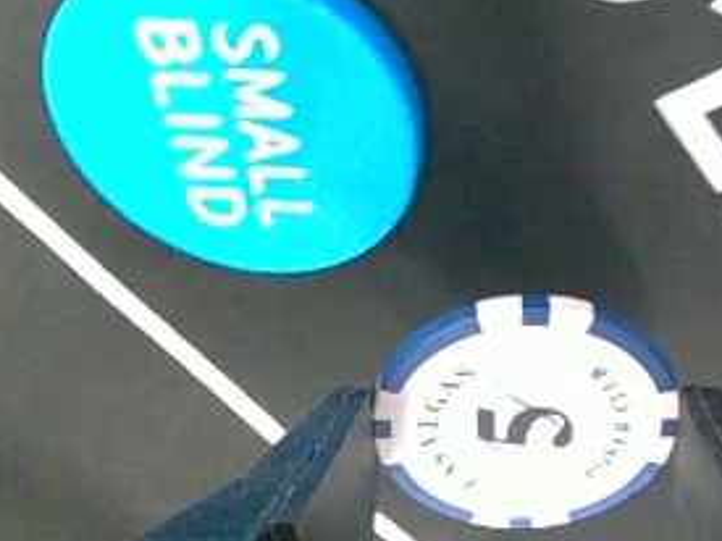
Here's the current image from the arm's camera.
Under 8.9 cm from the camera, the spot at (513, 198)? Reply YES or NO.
NO

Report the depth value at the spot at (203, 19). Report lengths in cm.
Depth: 14.2 cm.

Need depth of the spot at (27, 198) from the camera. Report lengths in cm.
Depth: 17.9 cm.

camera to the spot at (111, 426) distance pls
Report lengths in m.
The spot at (111, 426) sits about 0.214 m away.

